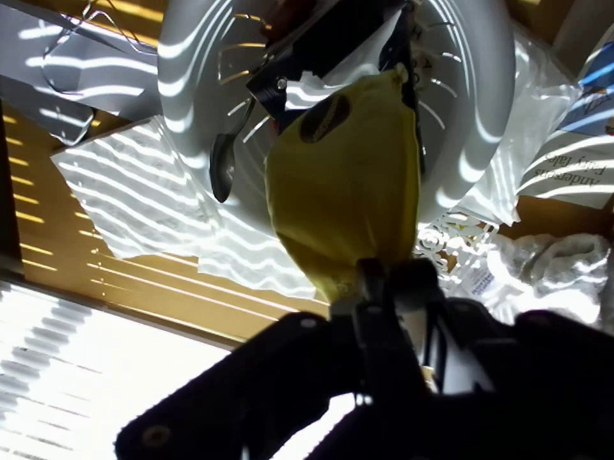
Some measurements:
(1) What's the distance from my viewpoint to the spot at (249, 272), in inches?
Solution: 24.8
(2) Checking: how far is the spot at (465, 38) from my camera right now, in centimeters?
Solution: 35.0
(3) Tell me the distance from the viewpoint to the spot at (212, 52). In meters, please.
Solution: 0.396
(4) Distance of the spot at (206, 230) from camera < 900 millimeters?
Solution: yes
